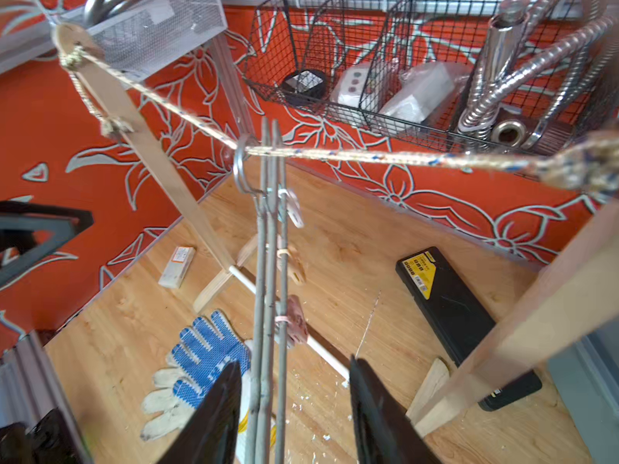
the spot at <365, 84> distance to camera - 38.6 cm
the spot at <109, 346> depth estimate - 53.2 cm
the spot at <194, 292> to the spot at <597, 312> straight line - 61.6 cm
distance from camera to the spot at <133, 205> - 65.4 cm
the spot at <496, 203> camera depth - 50.6 cm
